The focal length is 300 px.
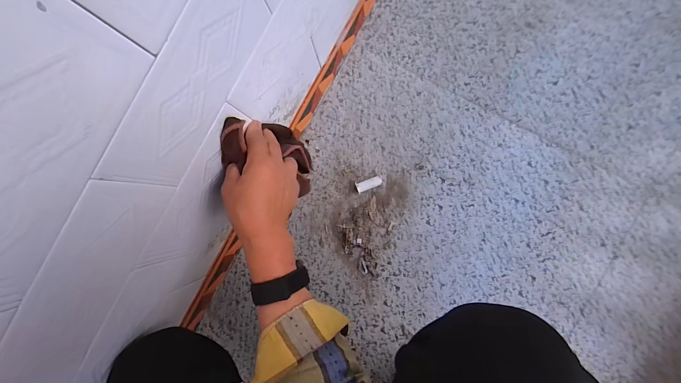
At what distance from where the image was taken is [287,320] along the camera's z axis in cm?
29.2

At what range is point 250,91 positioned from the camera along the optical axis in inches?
13.68

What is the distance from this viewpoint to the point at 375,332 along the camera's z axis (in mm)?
557

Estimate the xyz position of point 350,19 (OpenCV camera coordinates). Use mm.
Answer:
(18, -294, 520)

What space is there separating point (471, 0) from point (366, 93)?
9.89 inches

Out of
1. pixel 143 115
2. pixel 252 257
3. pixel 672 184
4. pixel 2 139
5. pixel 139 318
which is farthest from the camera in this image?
pixel 672 184

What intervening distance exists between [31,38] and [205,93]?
139 millimetres

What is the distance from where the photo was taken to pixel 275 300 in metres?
0.301

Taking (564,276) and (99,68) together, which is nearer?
(99,68)

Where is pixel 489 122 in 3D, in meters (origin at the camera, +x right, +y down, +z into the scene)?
(0.270, -0.124, 0.550)

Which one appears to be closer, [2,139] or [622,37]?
[2,139]

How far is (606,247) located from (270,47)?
0.613 metres

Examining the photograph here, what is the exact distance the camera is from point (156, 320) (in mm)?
427

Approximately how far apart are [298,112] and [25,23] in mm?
390

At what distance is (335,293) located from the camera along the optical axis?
0.569 m

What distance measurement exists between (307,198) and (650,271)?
58.7cm

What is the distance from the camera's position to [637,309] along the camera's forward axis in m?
0.503

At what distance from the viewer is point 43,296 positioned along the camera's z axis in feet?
0.773

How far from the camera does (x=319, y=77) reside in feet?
1.722

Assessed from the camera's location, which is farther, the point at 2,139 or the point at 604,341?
the point at 604,341

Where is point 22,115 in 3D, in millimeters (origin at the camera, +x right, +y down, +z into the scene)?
(-168, -40, 161)

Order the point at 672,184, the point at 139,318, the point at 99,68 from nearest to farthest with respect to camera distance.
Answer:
the point at 99,68 → the point at 139,318 → the point at 672,184

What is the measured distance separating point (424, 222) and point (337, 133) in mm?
233
